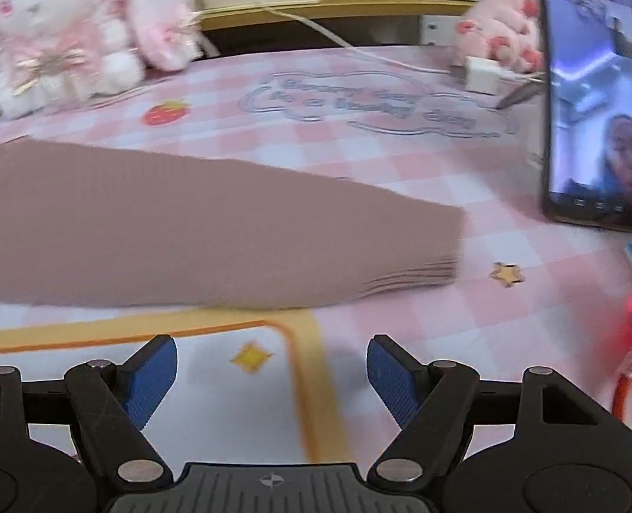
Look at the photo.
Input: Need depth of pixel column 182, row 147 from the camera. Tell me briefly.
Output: Maybe 284 mm.
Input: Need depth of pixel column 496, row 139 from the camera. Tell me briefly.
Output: Maybe 289 mm.
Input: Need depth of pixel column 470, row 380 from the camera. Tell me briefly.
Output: Maybe 89 mm.
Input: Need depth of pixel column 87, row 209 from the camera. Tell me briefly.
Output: Maybe 229 mm.
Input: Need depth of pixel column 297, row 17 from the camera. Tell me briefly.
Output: Maybe 386 mm.
